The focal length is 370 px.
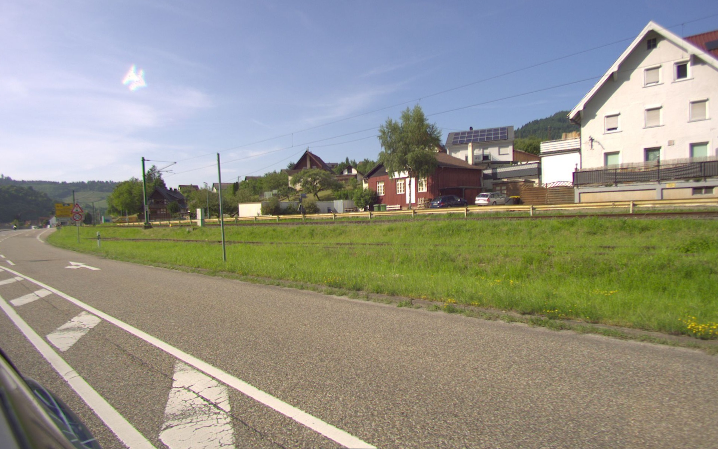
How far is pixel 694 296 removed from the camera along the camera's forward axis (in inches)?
227

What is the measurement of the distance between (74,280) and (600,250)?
14885mm

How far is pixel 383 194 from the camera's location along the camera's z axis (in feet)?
163

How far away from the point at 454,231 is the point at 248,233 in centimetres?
1592

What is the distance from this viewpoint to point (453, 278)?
835 cm

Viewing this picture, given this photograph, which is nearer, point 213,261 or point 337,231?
point 213,261

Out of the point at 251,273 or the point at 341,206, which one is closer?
the point at 251,273

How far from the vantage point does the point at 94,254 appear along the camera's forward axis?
21182mm

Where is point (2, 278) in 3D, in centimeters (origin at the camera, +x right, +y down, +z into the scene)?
(-1158, 176, 1231)

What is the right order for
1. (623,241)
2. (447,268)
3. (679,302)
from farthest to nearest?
(623,241) → (447,268) → (679,302)

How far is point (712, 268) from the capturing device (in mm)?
6462

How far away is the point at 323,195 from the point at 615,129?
5808 centimetres

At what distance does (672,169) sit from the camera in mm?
22462

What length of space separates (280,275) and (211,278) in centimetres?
267

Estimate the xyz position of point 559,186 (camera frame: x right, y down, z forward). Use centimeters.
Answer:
(1638, -280, 2965)

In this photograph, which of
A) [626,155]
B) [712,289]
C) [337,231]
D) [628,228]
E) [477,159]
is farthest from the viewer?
[477,159]

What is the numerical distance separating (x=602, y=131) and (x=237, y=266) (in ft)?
92.7

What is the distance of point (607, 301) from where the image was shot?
225 inches

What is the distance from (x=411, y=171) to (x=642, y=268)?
3421cm

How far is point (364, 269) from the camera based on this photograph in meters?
10.0

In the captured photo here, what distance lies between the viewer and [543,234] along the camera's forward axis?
13.1 m

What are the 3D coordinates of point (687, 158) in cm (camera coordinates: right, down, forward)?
(1973, -372, 2200)

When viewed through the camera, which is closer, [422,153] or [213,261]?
[213,261]
